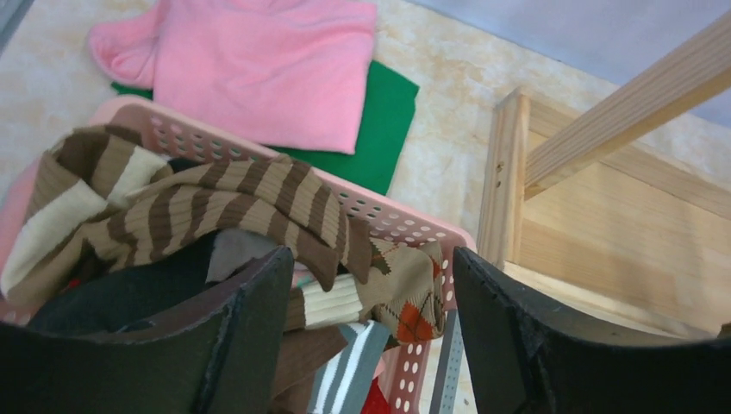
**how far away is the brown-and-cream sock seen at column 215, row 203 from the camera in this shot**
Its depth is about 204mm.

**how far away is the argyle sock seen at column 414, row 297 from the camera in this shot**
Its depth is about 306mm.

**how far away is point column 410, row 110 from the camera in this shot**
Its depth is about 405mm.

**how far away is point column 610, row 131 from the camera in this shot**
Its depth is about 301mm.

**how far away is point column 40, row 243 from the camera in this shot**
Its depth is about 205mm.

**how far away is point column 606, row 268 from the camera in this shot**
Its depth is about 452mm.

